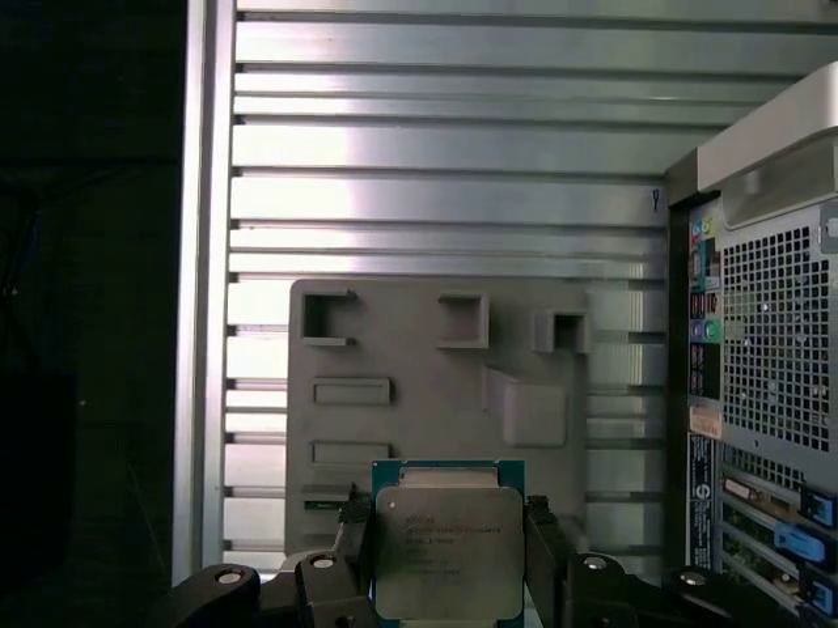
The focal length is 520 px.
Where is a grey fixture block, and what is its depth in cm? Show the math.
Position in the image: (530, 408)
Endpoints: (525, 382), (525, 446)
Size in the image = 446 - 382 = 64 px
Physical size ≈ 2.9 cm
Distance from the camera = focal length · physical size / size in the image = 520 · 2.9 / 64 = 23.6 cm
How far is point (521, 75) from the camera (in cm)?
39.3
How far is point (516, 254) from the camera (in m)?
0.39
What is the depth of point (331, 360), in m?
0.38
